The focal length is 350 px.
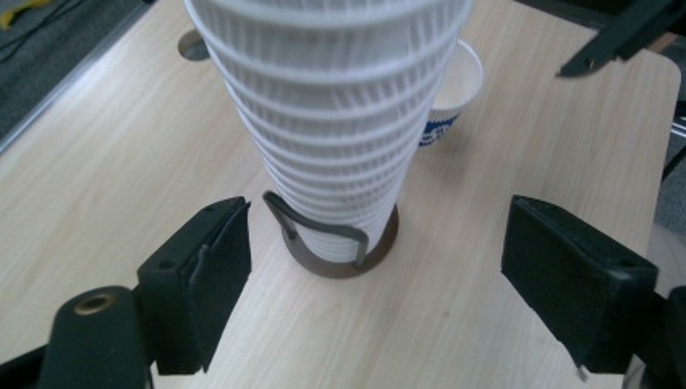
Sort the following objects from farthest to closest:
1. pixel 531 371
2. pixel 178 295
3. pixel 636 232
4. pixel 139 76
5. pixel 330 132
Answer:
pixel 139 76 → pixel 636 232 → pixel 531 371 → pixel 330 132 → pixel 178 295

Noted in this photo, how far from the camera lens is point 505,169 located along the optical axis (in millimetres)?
358

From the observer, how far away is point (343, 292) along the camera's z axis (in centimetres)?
30.9

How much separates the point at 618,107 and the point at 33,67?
1.591 metres

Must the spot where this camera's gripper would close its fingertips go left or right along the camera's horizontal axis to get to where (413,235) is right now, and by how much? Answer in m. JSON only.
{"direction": "right", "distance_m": 0.056}

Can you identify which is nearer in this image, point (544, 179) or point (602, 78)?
point (544, 179)

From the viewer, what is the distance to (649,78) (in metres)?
0.407

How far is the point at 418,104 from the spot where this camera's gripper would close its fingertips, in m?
0.041

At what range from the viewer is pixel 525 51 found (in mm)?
418

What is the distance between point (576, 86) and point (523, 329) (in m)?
0.283

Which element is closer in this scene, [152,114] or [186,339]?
[186,339]

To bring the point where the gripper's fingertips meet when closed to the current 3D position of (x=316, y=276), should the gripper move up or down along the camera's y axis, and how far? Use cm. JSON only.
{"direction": "down", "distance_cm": 6.5}

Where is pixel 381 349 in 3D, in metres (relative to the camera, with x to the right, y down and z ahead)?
(0.031, 0.129, 0.294)

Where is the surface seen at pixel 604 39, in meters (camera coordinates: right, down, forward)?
(0.096, -0.057, 0.129)

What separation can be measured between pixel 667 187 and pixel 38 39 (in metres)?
2.127

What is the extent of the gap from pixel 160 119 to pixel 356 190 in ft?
0.993

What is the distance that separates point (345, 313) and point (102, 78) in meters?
0.365

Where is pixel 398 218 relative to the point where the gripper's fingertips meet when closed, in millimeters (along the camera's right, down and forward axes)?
(42, 14, 216)

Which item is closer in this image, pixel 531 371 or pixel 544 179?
pixel 531 371

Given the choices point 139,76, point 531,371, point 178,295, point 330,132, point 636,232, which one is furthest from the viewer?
point 139,76

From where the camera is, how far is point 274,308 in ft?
0.996

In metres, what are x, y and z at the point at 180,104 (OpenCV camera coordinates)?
(-0.176, -0.097, 0.376)

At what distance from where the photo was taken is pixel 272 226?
330 millimetres

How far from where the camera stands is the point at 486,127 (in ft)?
1.234

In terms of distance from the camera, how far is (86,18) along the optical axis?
125.2cm

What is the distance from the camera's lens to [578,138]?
1.227 feet

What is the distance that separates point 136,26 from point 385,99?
0.440 m
